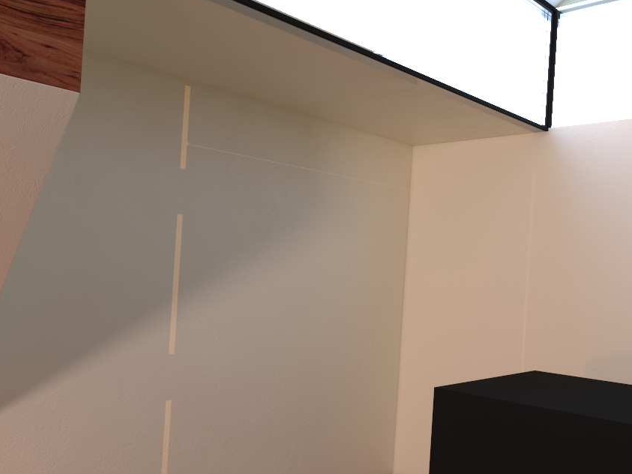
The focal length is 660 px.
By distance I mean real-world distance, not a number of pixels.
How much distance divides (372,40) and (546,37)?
1.40 m

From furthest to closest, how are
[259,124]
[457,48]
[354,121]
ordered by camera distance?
[354,121], [259,124], [457,48]

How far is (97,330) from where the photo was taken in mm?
2441

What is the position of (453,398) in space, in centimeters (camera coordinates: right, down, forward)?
(48, 56, 230)

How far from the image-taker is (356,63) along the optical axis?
2.42m

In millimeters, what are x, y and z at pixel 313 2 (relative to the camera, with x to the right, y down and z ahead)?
(-8, -761, 2206)

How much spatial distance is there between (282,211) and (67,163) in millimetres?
1059

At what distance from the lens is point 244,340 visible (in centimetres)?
296

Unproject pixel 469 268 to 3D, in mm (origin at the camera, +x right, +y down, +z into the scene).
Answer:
(821, 167, 3553)

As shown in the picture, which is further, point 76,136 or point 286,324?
point 286,324

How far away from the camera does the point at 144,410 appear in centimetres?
260

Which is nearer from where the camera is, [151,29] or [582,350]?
[151,29]

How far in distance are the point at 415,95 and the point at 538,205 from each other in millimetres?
965

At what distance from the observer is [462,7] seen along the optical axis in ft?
9.38

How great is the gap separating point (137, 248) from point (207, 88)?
754mm

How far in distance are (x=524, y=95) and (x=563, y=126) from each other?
0.81ft

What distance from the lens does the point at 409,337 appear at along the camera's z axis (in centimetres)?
378

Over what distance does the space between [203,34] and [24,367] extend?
127cm

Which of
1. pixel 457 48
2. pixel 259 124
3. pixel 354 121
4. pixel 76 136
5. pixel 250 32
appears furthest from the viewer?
pixel 354 121

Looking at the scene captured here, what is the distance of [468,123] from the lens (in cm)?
325

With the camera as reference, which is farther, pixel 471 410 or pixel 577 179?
pixel 577 179

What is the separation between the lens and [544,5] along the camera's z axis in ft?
11.0

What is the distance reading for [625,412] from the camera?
2076 millimetres
